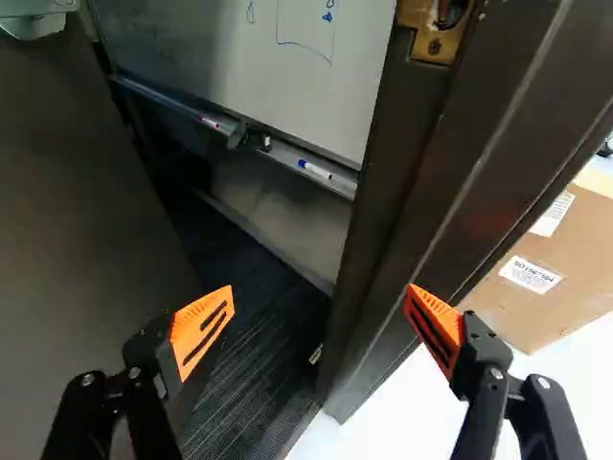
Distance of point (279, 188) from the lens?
1059 millimetres.
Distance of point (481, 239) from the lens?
184 millimetres.
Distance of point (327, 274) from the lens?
1133 millimetres.
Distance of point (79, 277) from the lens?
339 millimetres.
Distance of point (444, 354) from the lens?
128 millimetres.
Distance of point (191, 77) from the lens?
865 millimetres.
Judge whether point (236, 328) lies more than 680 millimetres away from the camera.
Yes.
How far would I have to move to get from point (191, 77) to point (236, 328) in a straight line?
1018 millimetres.
